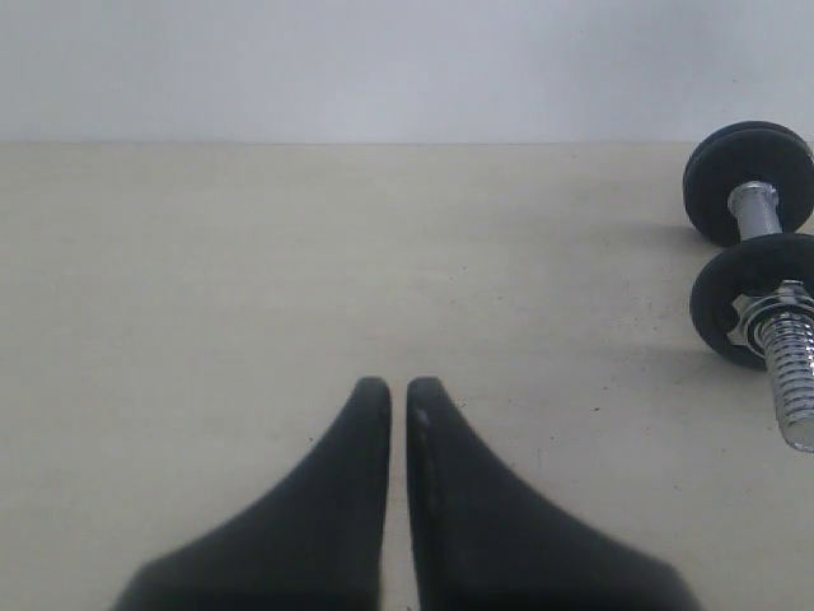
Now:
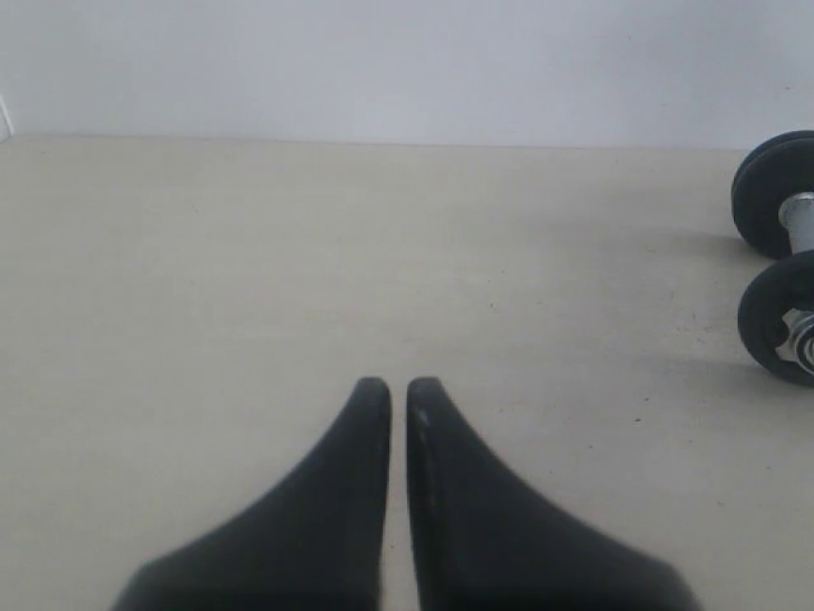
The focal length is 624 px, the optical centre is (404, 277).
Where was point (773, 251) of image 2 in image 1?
[723, 239]
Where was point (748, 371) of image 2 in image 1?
[701, 356]
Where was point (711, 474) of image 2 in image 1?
[669, 459]
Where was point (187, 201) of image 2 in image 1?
[139, 204]
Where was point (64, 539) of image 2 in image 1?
[17, 557]
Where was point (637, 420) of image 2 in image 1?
[597, 409]
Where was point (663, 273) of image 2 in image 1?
[618, 263]
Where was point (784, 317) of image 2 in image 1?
[733, 303]
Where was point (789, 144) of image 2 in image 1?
[737, 135]
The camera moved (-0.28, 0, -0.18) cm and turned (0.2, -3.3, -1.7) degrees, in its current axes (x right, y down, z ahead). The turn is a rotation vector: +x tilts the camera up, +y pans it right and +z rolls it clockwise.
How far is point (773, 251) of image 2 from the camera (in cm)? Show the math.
Same point in image 1: (723, 239)
Lens distortion: small
Without the rotation = (723, 239) rotated by (-0.2, 3.3, 1.7) degrees = (771, 250)
Parallax in x = 771 - 773 = -2 px, too small to triangulate
Estimated depth ≈ 46.3 cm
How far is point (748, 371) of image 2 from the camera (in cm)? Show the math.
Same point in image 1: (701, 356)
Lens distortion: small
Without the rotation = (701, 356) rotated by (-0.2, 3.3, 1.7) degrees = (744, 370)
Parallax in x = 744 - 748 = -4 px, too small to triangulate
Estimated depth ≈ 37.5 cm
